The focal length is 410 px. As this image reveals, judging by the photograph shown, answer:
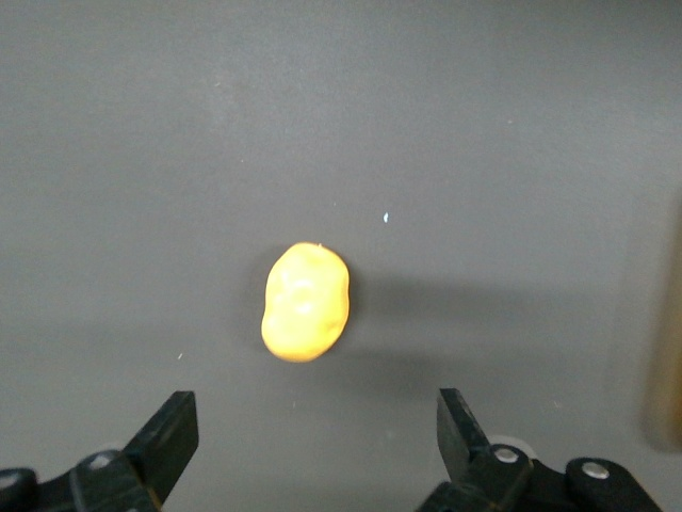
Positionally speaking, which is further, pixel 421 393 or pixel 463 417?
pixel 421 393

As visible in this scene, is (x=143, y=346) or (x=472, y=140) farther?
(x=143, y=346)

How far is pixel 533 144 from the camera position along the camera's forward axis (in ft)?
1.11

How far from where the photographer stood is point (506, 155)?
0.34 meters

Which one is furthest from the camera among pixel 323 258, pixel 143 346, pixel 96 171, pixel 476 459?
pixel 143 346

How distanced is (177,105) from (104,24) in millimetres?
80

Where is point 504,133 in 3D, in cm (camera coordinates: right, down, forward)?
(13.1, -10.3, 33.6)

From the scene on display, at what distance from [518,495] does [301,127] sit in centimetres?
30.0

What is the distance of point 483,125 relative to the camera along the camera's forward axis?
334 mm

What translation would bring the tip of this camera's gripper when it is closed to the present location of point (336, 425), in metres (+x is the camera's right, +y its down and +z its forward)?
(0.003, 0.089, 0.214)

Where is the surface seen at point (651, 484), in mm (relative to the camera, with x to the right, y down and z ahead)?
(293, 213, 391)

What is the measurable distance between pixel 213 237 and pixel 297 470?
23.0cm

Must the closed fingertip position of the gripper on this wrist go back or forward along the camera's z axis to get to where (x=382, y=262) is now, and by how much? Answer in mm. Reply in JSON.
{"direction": "forward", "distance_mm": 189}

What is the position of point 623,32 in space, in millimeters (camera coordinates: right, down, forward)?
(221, -180, 323)

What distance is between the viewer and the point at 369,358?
14.50 inches

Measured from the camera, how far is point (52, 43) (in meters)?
0.32

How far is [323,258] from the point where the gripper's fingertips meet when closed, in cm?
16.6

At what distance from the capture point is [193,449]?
149 millimetres

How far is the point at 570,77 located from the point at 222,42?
279 mm

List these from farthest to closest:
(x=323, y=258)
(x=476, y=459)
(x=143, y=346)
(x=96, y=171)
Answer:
(x=143, y=346)
(x=96, y=171)
(x=323, y=258)
(x=476, y=459)

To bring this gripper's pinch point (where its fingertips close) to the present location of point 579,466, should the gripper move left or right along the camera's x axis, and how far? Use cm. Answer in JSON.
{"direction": "right", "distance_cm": 6.8}

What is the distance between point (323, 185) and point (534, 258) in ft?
0.63

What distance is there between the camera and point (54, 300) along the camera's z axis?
35.7 centimetres

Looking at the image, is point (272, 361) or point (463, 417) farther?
point (272, 361)

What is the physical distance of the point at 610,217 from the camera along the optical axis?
0.35 metres

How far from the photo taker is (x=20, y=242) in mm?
348

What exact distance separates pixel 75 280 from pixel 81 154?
0.351 feet
